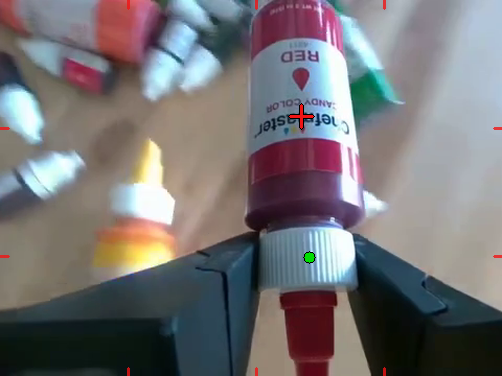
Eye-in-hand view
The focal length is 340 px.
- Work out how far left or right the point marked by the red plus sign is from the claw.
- 0.003 m to the left
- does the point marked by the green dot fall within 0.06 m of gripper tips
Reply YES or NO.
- YES
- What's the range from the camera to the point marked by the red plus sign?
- approximately 0.098 m
